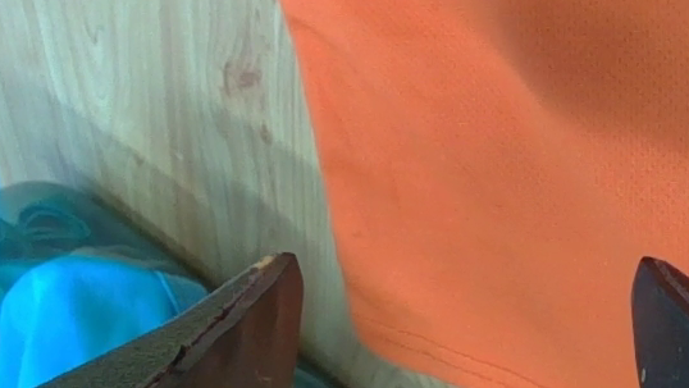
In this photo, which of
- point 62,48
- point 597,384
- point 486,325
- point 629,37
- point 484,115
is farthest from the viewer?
point 62,48

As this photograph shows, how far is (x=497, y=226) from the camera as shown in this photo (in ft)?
0.739

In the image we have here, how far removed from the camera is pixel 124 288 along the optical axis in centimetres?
26.2

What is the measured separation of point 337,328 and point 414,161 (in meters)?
0.116

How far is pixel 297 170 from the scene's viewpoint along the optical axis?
293 mm

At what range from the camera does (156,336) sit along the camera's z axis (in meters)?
0.110

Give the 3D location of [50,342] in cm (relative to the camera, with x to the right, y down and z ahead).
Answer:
(-8.4, 4.3, 25.6)

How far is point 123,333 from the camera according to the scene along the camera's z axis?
251 millimetres

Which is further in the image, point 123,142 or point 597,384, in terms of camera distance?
point 123,142

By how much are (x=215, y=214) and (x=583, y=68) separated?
217mm

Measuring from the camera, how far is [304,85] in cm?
25.3

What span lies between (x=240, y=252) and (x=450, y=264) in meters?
0.134

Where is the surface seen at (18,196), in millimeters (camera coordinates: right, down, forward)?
(-155, 1, 430)

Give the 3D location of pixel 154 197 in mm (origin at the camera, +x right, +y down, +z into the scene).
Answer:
(-85, 2, 396)

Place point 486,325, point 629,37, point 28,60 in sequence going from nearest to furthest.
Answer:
1. point 629,37
2. point 486,325
3. point 28,60

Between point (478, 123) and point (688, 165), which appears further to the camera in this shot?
point (478, 123)

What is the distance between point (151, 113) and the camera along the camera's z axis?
354mm

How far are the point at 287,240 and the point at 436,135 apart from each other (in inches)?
4.55

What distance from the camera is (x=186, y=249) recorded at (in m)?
0.398

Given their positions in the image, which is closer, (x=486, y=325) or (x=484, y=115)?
(x=484, y=115)

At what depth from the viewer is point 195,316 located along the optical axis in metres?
0.117

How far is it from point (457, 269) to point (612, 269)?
57 mm

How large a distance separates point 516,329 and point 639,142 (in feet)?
0.289
